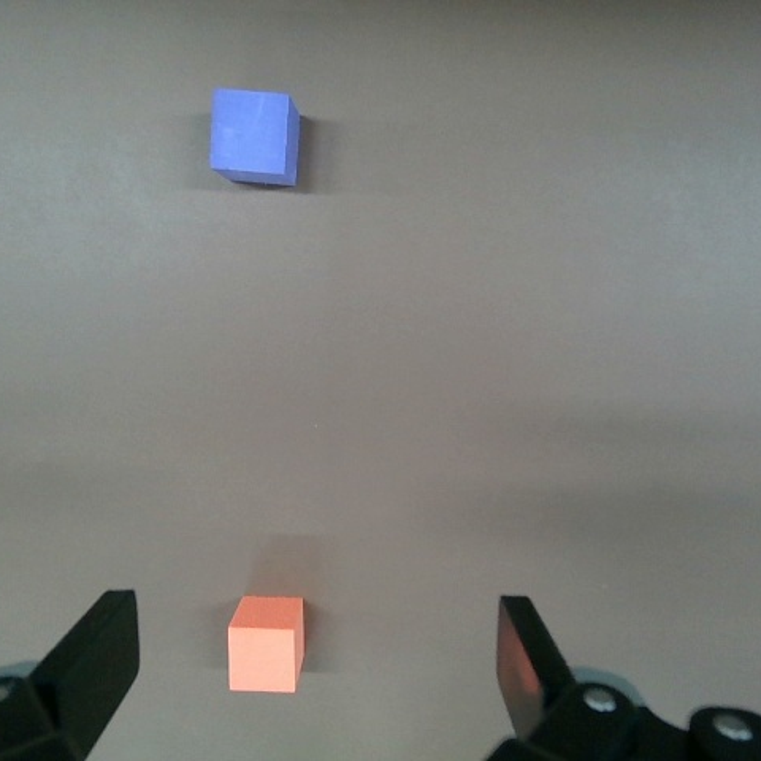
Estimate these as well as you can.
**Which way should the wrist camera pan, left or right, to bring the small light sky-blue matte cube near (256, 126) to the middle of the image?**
Left.

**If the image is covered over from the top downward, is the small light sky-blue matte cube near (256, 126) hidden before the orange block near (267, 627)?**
Yes.

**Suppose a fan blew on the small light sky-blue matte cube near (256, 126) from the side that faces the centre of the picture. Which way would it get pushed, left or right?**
Left.

